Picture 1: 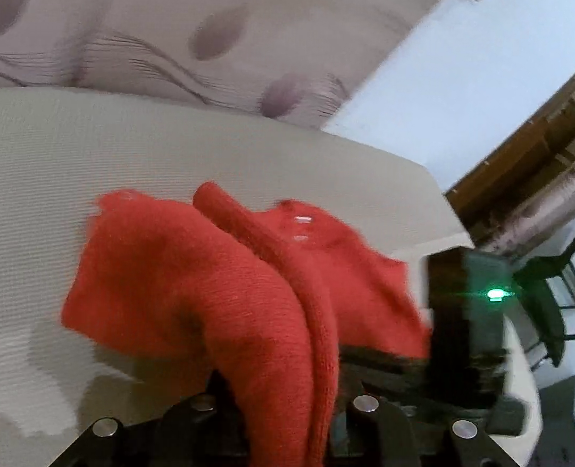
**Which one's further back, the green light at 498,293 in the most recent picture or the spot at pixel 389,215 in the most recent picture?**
The spot at pixel 389,215 in the most recent picture is the more distant one.

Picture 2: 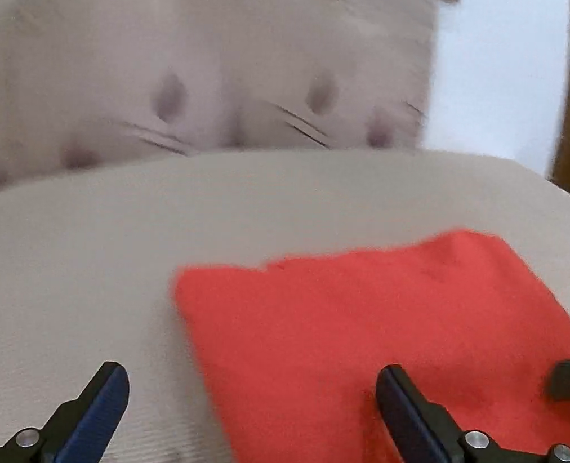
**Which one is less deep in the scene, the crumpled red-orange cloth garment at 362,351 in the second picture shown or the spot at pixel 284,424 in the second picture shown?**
Closer: the spot at pixel 284,424 in the second picture shown

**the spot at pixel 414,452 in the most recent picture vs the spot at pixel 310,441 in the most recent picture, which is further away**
The spot at pixel 310,441 in the most recent picture is the more distant one.

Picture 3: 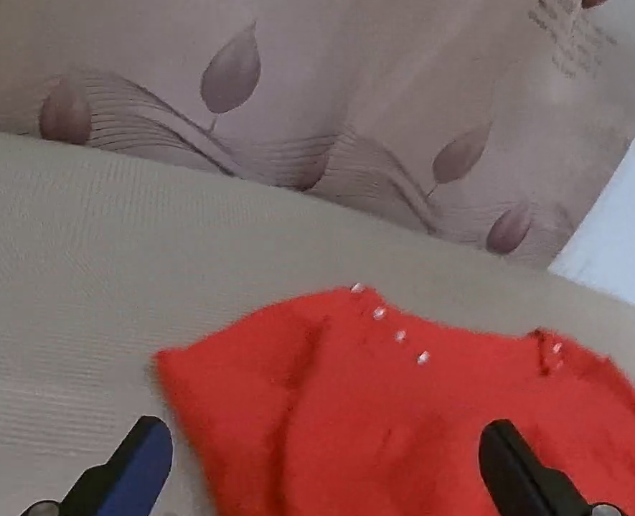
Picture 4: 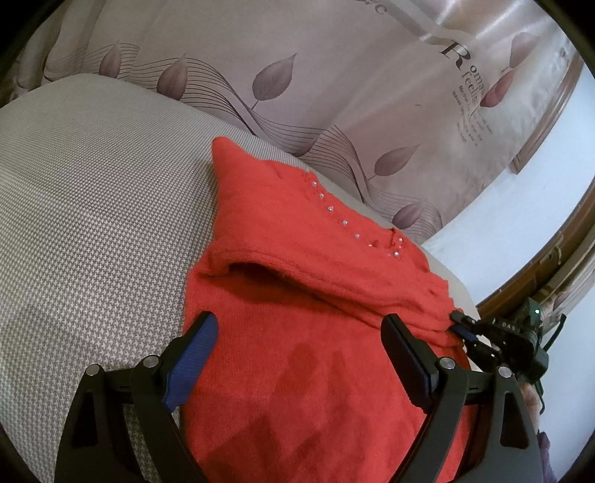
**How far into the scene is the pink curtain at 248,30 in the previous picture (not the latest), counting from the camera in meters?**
0.355 m.

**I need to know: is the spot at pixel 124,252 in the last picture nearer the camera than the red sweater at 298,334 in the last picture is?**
yes

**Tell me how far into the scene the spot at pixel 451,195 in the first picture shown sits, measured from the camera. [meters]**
It's about 0.889 m away.

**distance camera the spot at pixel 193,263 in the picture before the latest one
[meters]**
Somewhere near 0.296 m.

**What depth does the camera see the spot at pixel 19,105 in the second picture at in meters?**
Roughly 0.379 m.

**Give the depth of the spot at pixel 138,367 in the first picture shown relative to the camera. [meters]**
0.178 m.

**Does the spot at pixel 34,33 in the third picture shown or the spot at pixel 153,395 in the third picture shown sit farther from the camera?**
That's the spot at pixel 34,33 in the third picture shown.

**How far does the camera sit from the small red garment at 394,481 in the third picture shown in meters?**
The depth is 0.174 m.

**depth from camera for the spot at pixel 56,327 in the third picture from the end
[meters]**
I'd say 0.191 m.

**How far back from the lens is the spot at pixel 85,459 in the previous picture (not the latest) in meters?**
The depth is 0.152 m.

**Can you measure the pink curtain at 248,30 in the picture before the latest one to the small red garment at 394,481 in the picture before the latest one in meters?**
The distance is about 0.364 m.

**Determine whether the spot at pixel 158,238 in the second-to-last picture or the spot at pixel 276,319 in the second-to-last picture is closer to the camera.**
The spot at pixel 276,319 in the second-to-last picture, by the look of it.

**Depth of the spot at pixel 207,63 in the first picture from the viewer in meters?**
Looks like 0.319 m.

